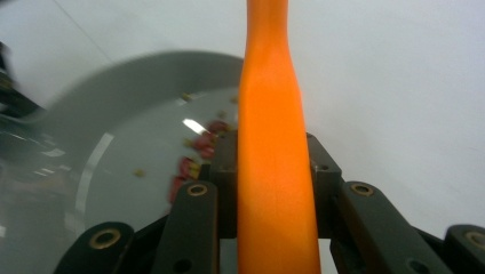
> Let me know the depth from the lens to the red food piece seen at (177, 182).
16.1cm
